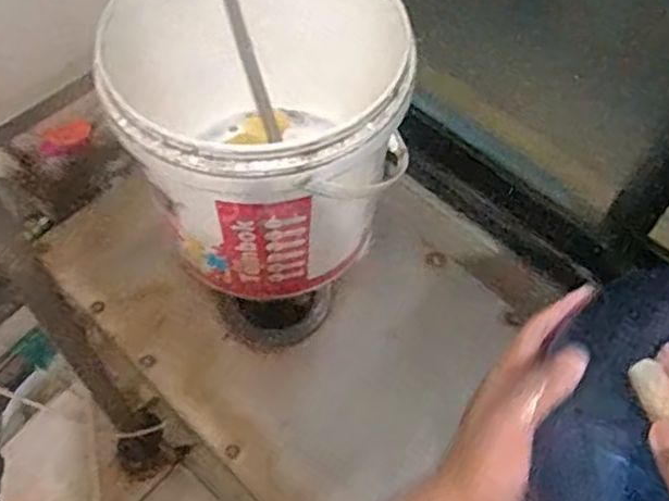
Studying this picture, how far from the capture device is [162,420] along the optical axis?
1.43m

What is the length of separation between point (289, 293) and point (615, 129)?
0.44m

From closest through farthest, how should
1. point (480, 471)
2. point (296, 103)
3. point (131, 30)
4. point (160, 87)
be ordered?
point (480, 471), point (131, 30), point (160, 87), point (296, 103)

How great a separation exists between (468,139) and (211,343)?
1.372 ft

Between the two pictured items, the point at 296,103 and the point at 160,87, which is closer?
the point at 160,87

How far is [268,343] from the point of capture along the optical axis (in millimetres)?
858

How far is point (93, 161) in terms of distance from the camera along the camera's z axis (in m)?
1.40

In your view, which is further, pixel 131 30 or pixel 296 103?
pixel 296 103

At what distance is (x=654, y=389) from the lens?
1.319 feet

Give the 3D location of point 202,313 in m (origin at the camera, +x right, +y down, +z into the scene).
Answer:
(-0.155, 0.072, 0.856)

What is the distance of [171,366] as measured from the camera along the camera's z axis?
0.84m

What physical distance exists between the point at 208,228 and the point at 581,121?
0.48 m

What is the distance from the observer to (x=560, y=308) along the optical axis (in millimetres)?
477

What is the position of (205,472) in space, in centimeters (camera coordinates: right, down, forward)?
(-25.7, 43.8, 146.8)

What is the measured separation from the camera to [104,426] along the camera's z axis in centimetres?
144.1

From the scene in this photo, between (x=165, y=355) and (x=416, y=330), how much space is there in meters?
0.31

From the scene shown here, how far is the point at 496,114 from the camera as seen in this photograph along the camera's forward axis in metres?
0.91

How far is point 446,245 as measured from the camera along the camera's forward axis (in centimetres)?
94.5

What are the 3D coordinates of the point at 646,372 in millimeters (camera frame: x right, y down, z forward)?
(177, 67, 411)

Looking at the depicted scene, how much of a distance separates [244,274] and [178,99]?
240 millimetres

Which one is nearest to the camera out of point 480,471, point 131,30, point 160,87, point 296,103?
point 480,471

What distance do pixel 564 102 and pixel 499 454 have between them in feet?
1.90

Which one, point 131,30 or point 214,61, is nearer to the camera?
point 131,30
